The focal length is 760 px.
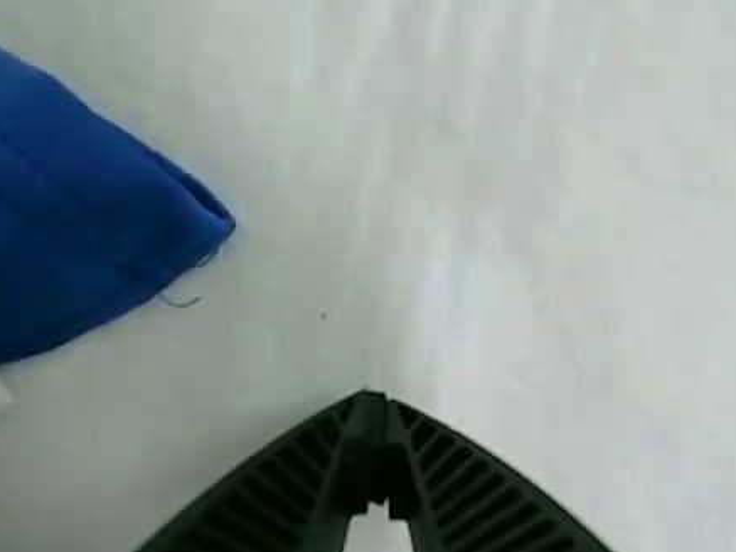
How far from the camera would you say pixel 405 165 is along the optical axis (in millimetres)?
134

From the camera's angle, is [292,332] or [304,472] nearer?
[304,472]

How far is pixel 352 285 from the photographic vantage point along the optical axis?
13.6 centimetres

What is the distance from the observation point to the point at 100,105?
144 millimetres

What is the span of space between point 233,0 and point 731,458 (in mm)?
117

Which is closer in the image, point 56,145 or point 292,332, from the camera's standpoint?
point 56,145

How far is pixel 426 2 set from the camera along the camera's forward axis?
0.433 feet

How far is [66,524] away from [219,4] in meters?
0.101

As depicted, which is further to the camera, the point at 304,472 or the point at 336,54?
the point at 336,54

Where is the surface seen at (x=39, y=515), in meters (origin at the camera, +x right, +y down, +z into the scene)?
(-0.063, 0.046, 0.151)

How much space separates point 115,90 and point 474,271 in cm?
7.3

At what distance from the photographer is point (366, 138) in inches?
5.31

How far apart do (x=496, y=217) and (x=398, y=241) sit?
0.018 m

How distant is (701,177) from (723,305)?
0.072ft

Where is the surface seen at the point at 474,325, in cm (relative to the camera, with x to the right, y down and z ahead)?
(1.9, 0.9, 13.3)

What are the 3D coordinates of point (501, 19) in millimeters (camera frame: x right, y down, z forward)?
(23, -43, 130)

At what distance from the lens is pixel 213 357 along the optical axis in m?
0.142

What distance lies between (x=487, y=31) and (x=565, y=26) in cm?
1.3

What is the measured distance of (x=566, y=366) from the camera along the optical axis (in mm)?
130

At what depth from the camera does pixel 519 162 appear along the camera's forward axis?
0.130 meters

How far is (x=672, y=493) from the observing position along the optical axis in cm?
12.8
